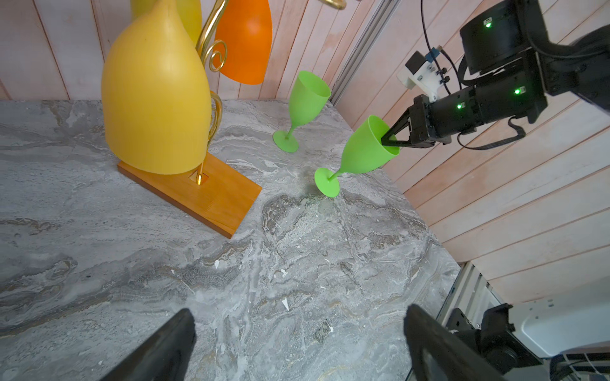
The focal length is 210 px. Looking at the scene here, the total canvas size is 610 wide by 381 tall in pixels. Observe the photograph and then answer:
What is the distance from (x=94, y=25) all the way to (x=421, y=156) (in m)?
0.82

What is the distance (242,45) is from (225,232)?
0.26 m

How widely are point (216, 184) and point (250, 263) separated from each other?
0.15 m

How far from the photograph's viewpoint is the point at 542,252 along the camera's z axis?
55.6 cm

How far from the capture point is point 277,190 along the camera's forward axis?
476mm

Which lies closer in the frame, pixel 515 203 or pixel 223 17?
pixel 223 17

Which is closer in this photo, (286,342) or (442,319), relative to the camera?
(286,342)

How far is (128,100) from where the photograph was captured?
0.15m

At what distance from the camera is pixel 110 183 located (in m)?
0.34

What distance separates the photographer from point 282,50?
1.912ft

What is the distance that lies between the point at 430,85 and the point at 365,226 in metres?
0.31

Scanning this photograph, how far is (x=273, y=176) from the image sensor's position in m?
0.49

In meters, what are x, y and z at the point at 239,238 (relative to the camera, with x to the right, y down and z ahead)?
(-0.108, 0.073, 0.381)

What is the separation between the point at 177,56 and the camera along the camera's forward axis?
0.14 meters

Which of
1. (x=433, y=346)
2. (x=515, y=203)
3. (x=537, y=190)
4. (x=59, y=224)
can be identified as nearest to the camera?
(x=433, y=346)

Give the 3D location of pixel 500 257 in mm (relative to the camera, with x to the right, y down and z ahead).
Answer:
(584, 169, 618)

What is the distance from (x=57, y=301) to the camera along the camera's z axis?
0.25m

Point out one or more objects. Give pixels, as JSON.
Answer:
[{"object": "tilted green glass", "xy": [363, 152]}]
